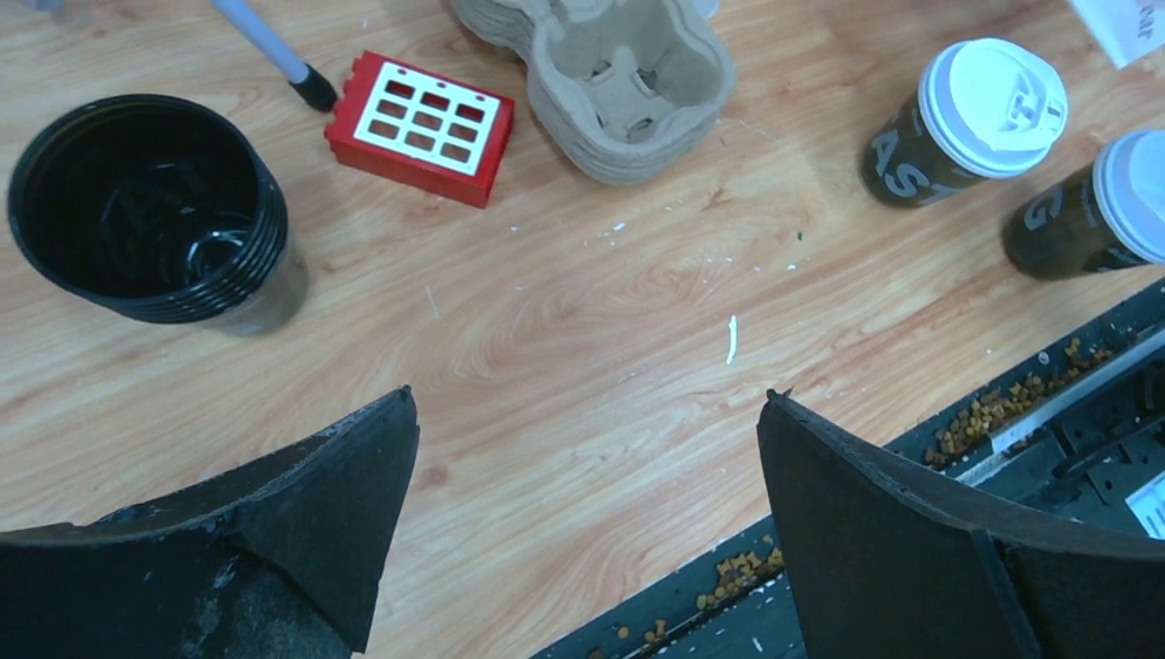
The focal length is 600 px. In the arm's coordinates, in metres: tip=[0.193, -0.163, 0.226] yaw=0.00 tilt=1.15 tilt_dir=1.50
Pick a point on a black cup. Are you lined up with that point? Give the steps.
Black cup: at (147, 209)
Where the gripper would land, going straight down: (528, 452)
Offset right in the image ≈ -0.192 m
Offset up in the image ≈ 0.106 m
Image right, in the arm's axes = (cos(yaw), sin(yaw)) = (cos(0.00), sin(0.00)) = (1.000, 0.000)
Image up, in the arm's axes = (-sin(yaw), cos(yaw)) = (0.000, 1.000)
Move = offset right × image right + offset up × image up = -0.192 × (1.000, 0.000) + 0.106 × (0.000, 1.000) = (-0.192, 0.106) m
Target = tip + move = (0.193, -0.163) + (-0.192, 0.106) = (0.001, -0.057) m
Length of the move = √((-0.192)² + 0.106²) = 0.219 m
Lined up (within 0.02 m)? 0.219 ≥ 0.02, so no
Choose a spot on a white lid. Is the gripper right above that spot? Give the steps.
White lid: at (992, 95)
Where the gripper would land, going straight down: (528, 452)
Offset right in the image ≈ 0.262 m
Offset up in the image ≈ 0.210 m
Image right, in the arm's axes = (cos(yaw), sin(yaw)) = (cos(0.00), sin(0.00)) = (1.000, 0.000)
Image up, in the arm's axes = (-sin(yaw), cos(yaw)) = (0.000, 1.000)
Move = offset right × image right + offset up × image up = 0.262 × (1.000, 0.000) + 0.210 × (0.000, 1.000) = (0.262, 0.210) m
Target = tip + move = (0.193, -0.163) + (0.262, 0.210) = (0.455, 0.047) m
Length of the move = √(0.262² + 0.210²) = 0.336 m
Lined up (within 0.02 m)? 0.336 ≥ 0.02, so no
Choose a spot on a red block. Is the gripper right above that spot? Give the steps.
Red block: at (418, 131)
Where the gripper would land, going straight down: (528, 452)
Offset right in the image ≈ -0.075 m
Offset up in the image ≈ 0.184 m
Image right, in the arm's axes = (cos(yaw), sin(yaw)) = (cos(0.00), sin(0.00)) = (1.000, 0.000)
Image up, in the arm's axes = (-sin(yaw), cos(yaw)) = (0.000, 1.000)
Move = offset right × image right + offset up × image up = -0.075 × (1.000, 0.000) + 0.184 × (0.000, 1.000) = (-0.075, 0.184) m
Target = tip + move = (0.193, -0.163) + (-0.075, 0.184) = (0.118, 0.021) m
Length of the move = √((-0.075)² + 0.184²) = 0.199 m
Lined up (within 0.02 m)? 0.199 ≥ 0.02, so no
